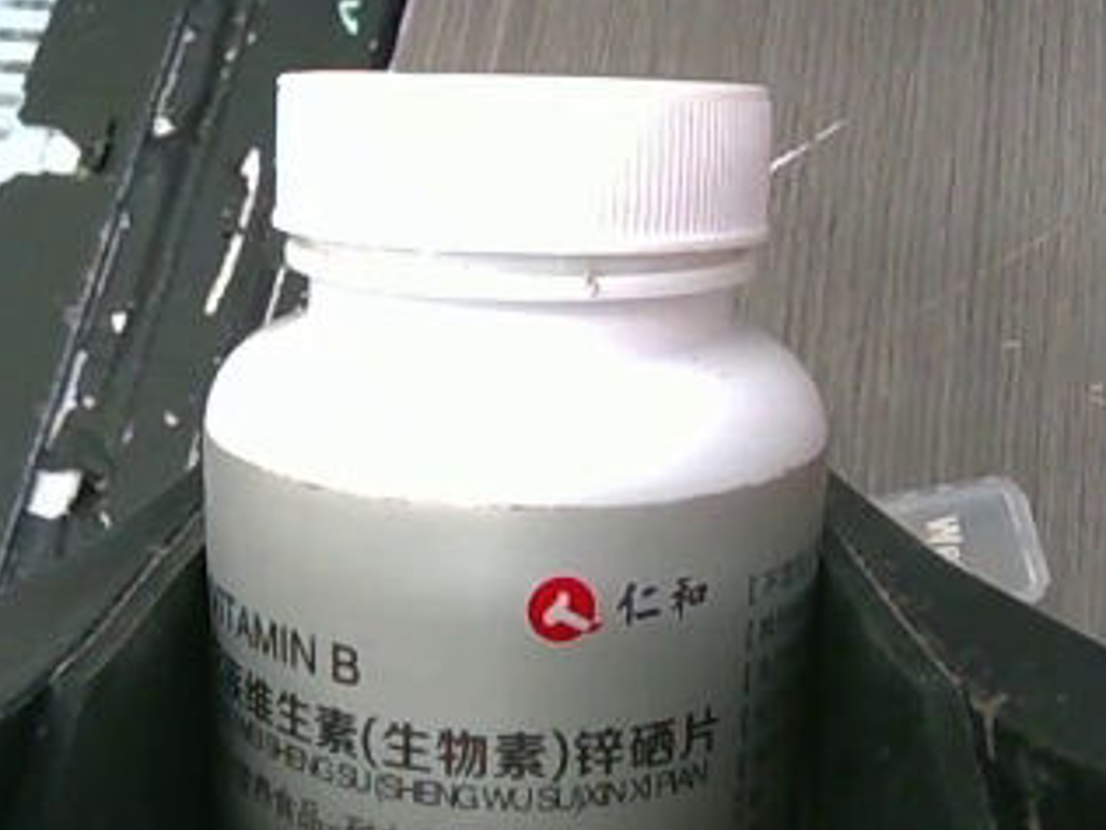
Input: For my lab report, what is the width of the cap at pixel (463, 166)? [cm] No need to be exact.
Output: ~1 cm.
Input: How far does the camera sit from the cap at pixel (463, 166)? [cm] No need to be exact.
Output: ~9 cm.
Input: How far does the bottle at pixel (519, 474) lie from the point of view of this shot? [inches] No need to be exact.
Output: ~4 in.
